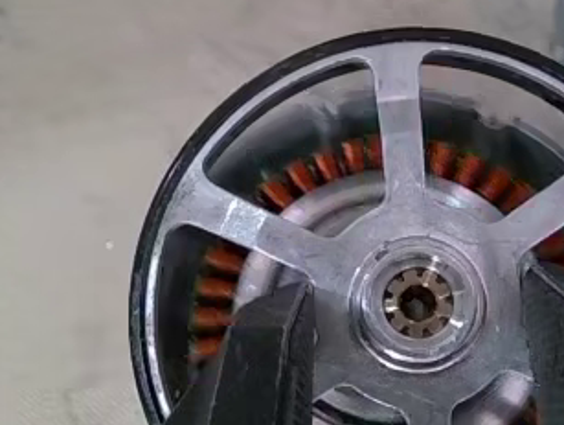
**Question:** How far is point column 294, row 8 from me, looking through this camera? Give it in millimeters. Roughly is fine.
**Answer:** 199

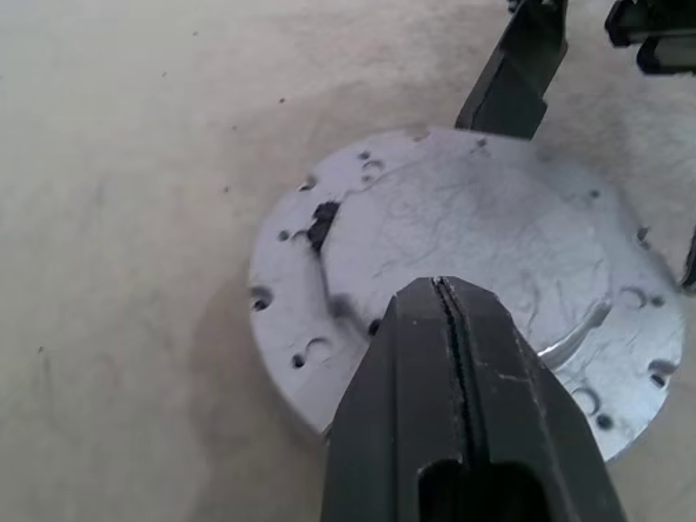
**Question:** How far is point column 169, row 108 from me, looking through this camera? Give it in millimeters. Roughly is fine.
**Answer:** 196

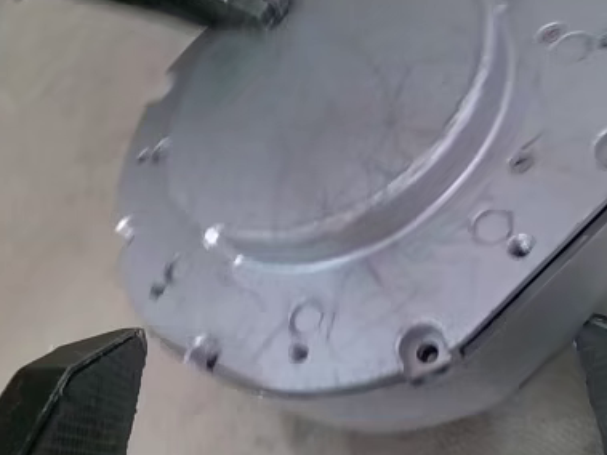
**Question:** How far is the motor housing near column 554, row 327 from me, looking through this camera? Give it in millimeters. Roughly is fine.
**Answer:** 93

